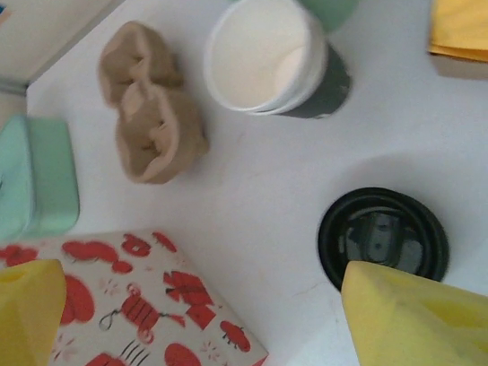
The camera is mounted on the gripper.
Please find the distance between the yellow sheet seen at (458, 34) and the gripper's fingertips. 0.242 meters
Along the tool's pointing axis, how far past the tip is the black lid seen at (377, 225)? 0.157 meters
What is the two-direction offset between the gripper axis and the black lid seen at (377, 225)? right 0.140 meters; down 0.107 meters
